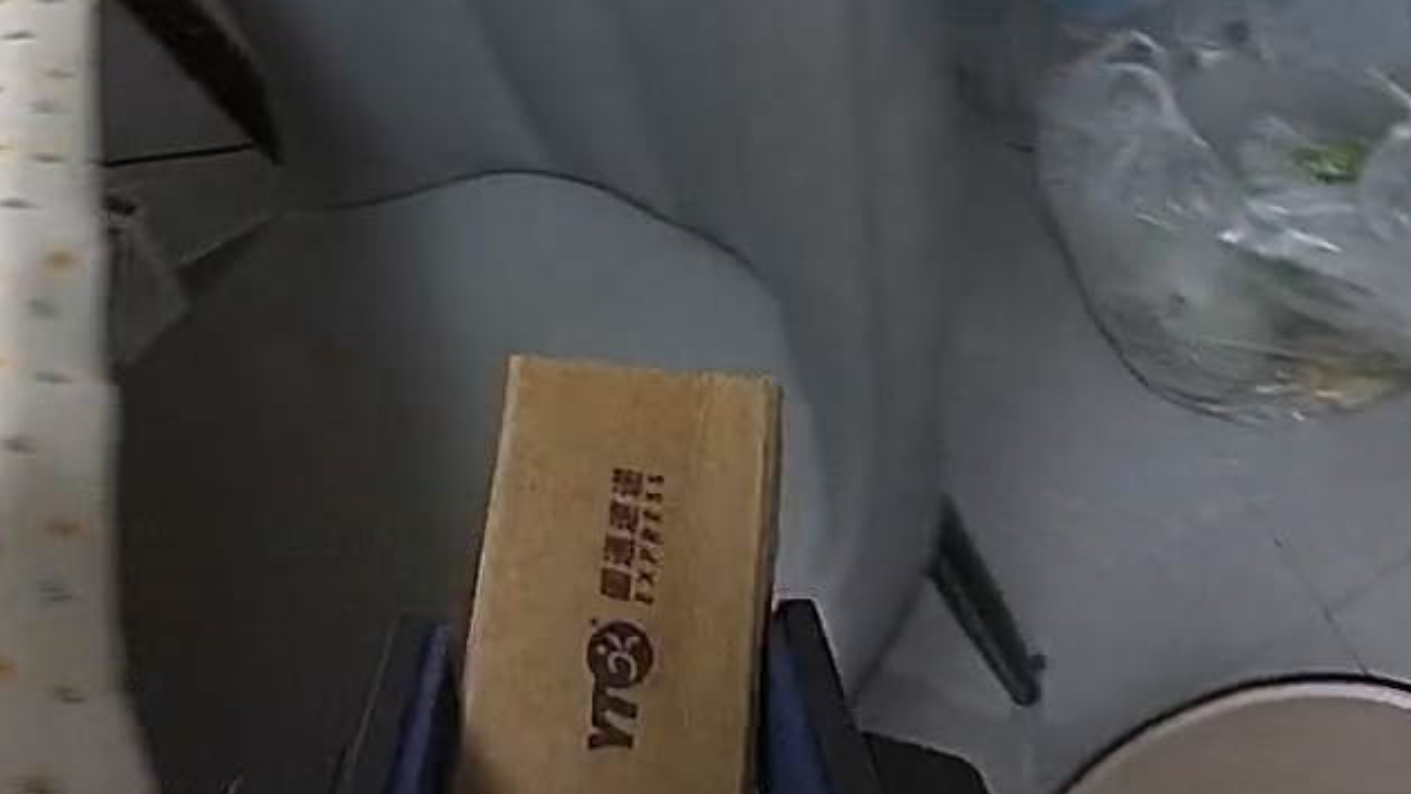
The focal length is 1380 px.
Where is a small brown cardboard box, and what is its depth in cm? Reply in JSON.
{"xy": [635, 490], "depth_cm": 12.3}
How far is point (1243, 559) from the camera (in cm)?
88.7
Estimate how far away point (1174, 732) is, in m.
0.46
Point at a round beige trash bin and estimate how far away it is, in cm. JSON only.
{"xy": [1382, 792], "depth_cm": 47.5}
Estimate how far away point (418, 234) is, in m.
0.73
